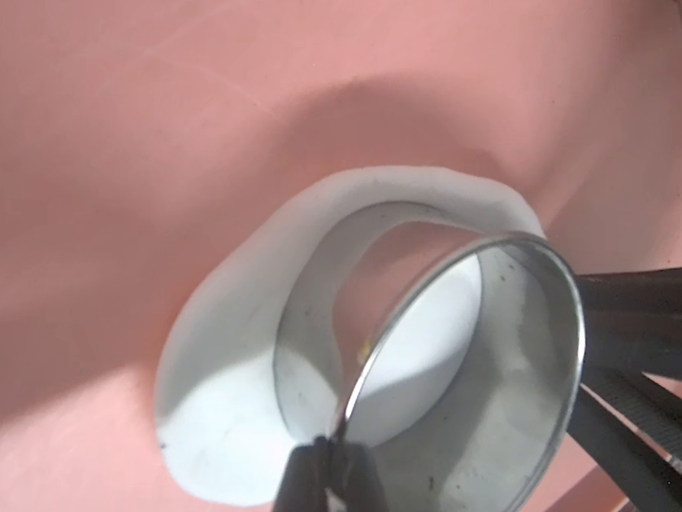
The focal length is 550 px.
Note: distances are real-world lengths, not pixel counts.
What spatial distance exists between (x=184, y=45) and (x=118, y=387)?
6.3cm

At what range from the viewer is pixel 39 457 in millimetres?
107

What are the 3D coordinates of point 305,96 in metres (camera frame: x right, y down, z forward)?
(-0.008, -0.031, 0.110)

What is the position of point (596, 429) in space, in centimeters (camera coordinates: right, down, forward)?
(6.4, 3.9, 14.8)

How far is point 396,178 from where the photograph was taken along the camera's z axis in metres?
0.128

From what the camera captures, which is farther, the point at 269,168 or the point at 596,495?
the point at 596,495

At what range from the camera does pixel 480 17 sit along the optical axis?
129mm

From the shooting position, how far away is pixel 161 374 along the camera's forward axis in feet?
0.371

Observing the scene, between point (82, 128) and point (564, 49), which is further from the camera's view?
point (564, 49)

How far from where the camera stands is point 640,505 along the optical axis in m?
0.144

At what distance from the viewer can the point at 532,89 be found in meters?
0.148

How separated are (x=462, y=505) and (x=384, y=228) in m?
0.066

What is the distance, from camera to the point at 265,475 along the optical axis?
135 millimetres

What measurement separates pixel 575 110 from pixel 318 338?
0.350 ft

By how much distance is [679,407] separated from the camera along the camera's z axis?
6.71 inches

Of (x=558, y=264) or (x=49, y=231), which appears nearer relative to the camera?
(x=49, y=231)

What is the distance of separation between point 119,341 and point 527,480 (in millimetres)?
97

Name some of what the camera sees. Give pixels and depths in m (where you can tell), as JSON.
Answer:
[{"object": "metal ring", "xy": [507, 439]}, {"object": "dough", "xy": [219, 422], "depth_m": 0.122}]
